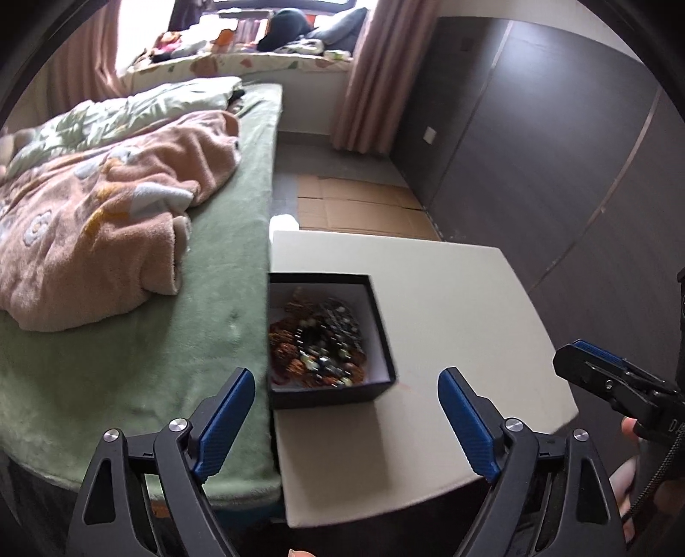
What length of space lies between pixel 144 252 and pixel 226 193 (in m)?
0.221

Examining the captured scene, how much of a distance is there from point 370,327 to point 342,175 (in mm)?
1353

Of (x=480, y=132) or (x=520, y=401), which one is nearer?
(x=520, y=401)

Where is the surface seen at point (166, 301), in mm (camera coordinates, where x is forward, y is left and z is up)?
(253, 204, -4)

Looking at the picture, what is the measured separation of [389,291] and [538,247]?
2.215 ft

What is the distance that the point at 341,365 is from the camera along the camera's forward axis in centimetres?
23.5

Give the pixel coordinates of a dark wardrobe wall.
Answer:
(556, 150)

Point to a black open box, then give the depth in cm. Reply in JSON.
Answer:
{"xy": [372, 325], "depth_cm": 24.8}

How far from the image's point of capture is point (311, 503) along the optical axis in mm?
173

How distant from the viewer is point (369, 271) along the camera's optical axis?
1.156 feet

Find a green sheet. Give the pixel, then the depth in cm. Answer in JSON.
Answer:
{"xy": [171, 342], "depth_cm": 22.9}

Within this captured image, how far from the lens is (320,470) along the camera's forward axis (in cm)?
19.4

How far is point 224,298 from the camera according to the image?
27.6 cm

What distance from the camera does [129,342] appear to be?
0.212 m

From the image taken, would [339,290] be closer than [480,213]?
Yes

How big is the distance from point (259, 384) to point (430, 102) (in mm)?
1602

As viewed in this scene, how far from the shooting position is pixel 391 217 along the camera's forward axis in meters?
1.234

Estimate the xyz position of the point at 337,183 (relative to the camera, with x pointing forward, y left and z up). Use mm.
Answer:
(1322, 40, 611)

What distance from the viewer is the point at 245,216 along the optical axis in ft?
1.209

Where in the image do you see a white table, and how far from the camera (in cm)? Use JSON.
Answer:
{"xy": [450, 300], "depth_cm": 35.5}

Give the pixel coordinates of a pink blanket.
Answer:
(107,205)

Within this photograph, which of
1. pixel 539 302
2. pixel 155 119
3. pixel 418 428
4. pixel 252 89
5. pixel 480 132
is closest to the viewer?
pixel 418 428
